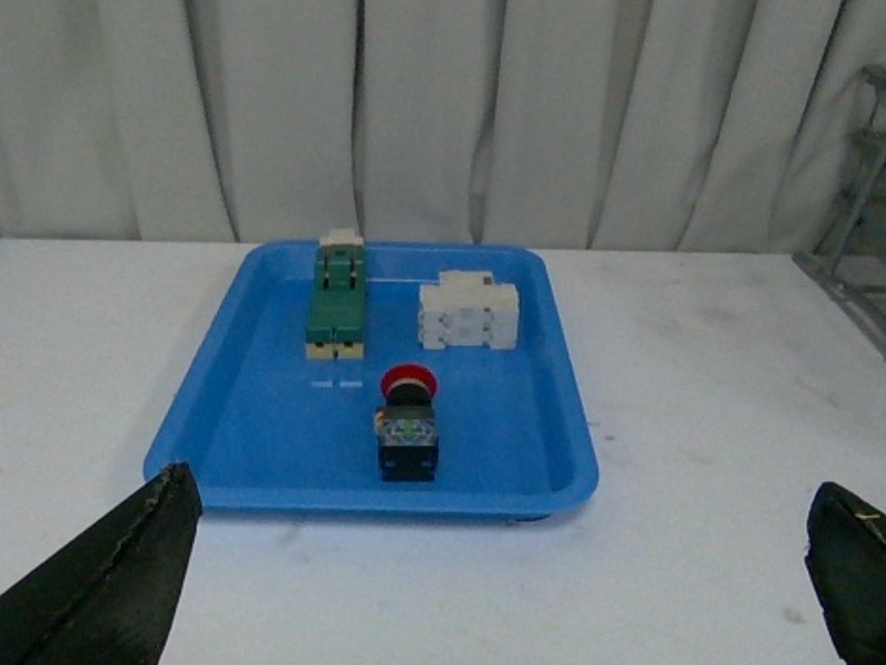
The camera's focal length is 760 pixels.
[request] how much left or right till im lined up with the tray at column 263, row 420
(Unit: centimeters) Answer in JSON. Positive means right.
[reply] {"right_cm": -11.8}
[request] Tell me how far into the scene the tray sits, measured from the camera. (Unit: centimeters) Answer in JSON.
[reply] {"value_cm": 51.8}
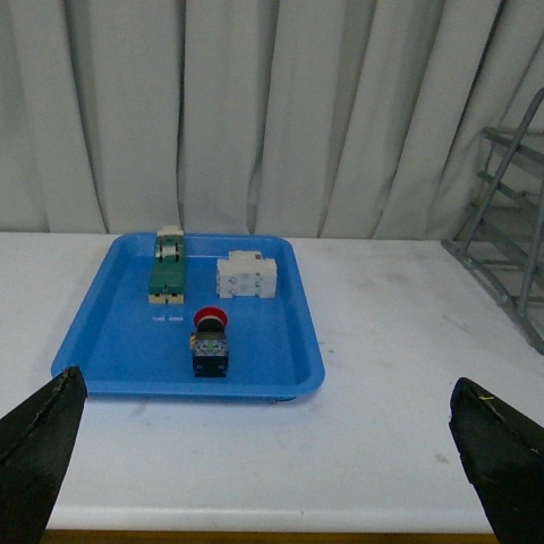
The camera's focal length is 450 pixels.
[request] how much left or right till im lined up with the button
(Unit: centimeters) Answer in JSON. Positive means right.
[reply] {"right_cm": -1.7}
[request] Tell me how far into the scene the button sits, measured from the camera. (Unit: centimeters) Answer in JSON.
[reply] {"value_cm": 46.5}
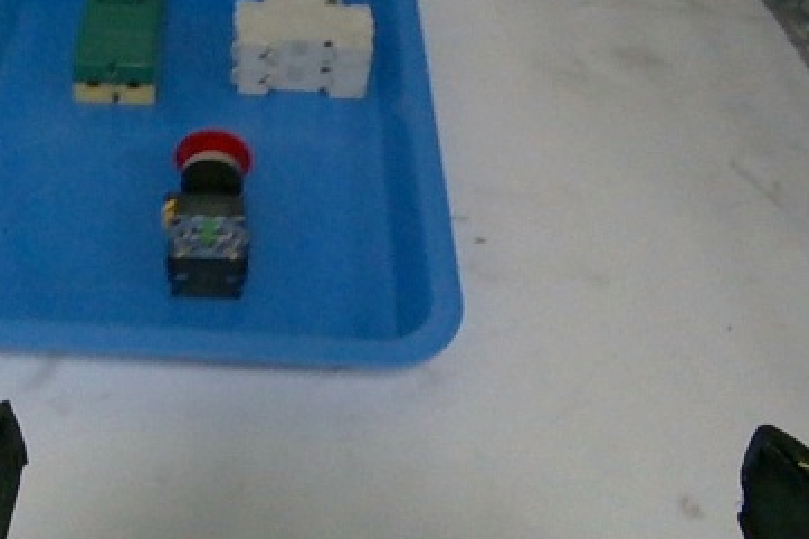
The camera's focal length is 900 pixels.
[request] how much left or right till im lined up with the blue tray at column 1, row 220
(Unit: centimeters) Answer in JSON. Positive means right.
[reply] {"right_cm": -14.8}
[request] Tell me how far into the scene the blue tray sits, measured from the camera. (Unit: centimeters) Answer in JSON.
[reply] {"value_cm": 43.3}
